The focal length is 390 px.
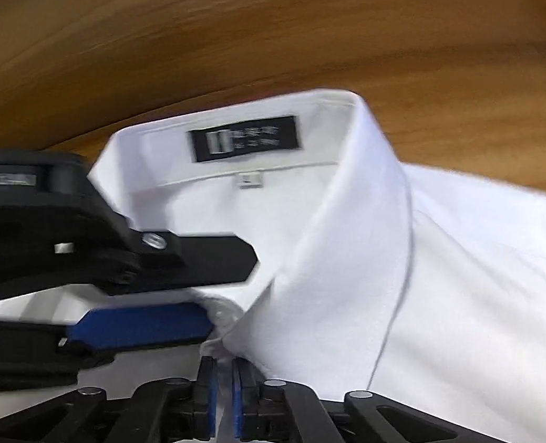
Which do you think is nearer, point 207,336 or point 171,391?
point 171,391

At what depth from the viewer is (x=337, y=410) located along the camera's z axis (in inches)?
3.18

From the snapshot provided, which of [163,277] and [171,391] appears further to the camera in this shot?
[163,277]

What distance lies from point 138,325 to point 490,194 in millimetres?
143

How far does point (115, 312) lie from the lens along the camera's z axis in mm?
130

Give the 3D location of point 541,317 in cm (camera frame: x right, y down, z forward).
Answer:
(9.9, 3.1, 11.6)

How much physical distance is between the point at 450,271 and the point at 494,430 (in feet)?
0.195

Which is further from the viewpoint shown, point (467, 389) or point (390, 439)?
point (467, 389)

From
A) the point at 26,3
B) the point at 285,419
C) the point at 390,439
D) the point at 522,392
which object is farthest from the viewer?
the point at 26,3

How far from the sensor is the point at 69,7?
22.4cm

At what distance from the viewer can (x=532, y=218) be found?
132mm

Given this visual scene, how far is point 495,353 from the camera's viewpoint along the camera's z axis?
116mm

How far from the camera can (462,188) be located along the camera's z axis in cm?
14.4

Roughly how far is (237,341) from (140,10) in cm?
23.1

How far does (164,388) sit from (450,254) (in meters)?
0.108

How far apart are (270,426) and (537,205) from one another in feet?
0.430

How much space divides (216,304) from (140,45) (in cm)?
21.4

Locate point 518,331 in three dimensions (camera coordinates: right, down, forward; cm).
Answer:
(8.9, 3.6, 11.7)

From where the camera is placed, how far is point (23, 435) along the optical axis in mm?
58

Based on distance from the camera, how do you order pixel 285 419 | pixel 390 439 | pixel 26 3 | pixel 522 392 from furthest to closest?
pixel 26 3, pixel 522 392, pixel 285 419, pixel 390 439

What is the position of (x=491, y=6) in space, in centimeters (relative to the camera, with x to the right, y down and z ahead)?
(14.8, -14.7, 20.4)

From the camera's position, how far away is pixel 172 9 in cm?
23.7

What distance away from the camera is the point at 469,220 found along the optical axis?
0.139 m
